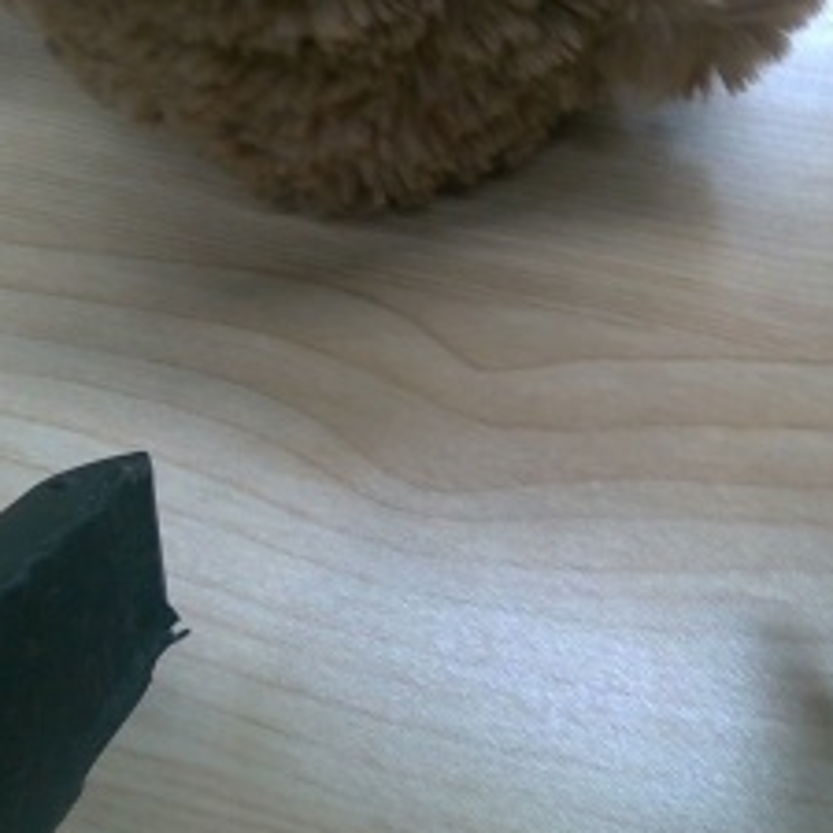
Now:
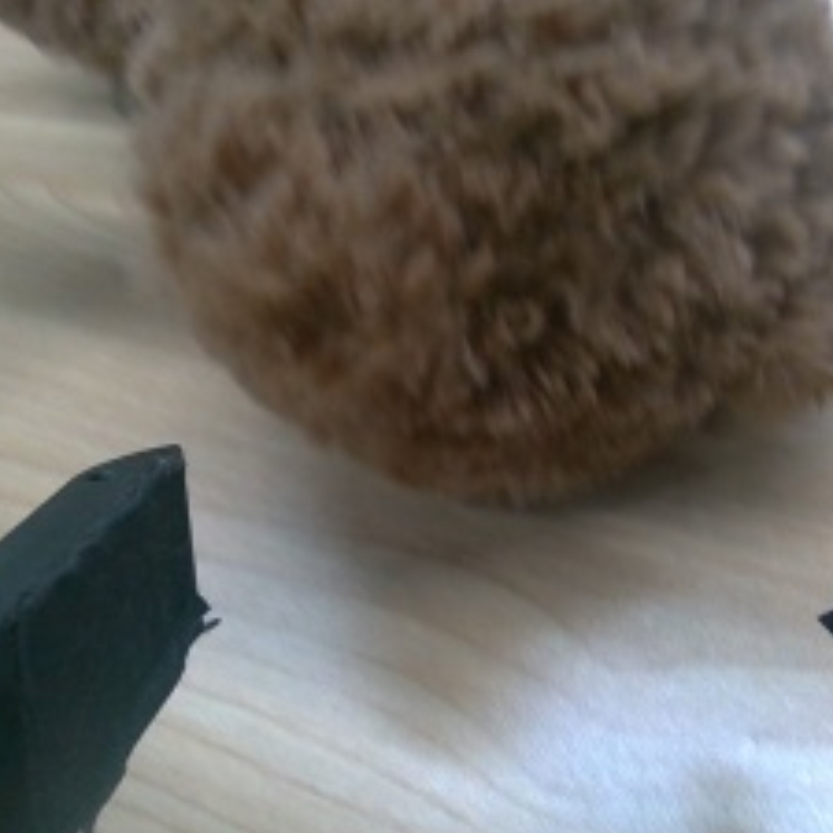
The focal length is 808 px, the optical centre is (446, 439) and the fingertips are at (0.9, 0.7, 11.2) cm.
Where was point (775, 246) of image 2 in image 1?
out of view
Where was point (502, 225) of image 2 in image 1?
out of view
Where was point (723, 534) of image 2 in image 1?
[603, 242]
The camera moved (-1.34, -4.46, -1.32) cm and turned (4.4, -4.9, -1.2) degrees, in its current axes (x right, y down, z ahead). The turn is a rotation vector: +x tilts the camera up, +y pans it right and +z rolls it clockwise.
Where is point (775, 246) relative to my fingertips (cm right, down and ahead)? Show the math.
Same point in image 1: out of view, so can't triangulate
Estimated depth ≈ 12.7 cm
Right of the camera = (x - centre x) · depth / focal length = (775 - 446) · 12.7 / 808 = 5.2 cm
Down from the camera = (y - centre y) · depth / focal length = (246 - 439) · 12.7 / 808 = -3.0 cm
Offset = (right, down, depth) - fingertips = (5.2, -3.0, 12.7) - (0.9, 0.7, 11.2) = (4.3, -3.7, 1.5) cm
Between the fingers? no
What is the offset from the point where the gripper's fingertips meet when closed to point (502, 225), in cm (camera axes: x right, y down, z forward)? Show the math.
Same point in image 1: out of view, so can't triangulate
Estimated depth ≈ 10.9 cm
Right of the camera = (x - centre x) · depth / focal length = (502 - 446) · 10.9 / 808 = 0.8 cm
Down from the camera = (y - centre y) · depth / focal length = (225 - 439) · 10.9 / 808 = -2.9 cm
Offset = (right, down, depth) - fingertips = (0.8, -2.9, 10.9) - (0.9, 0.7, 11.2) = (-0.1, -3.6, -0.3) cm
Between the fingers? no
